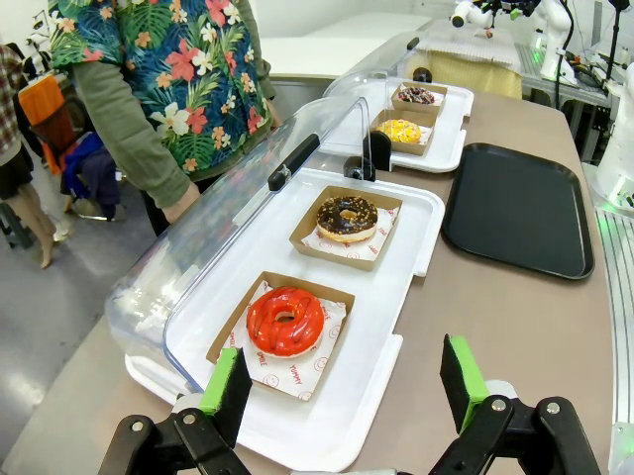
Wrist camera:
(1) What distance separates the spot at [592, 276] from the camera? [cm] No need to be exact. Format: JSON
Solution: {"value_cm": 44}
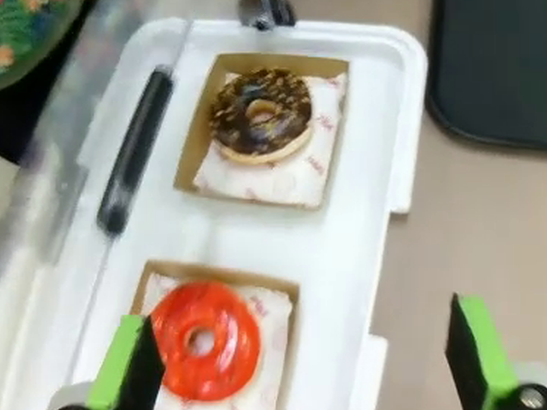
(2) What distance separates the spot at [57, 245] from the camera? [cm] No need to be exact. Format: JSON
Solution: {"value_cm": 28}
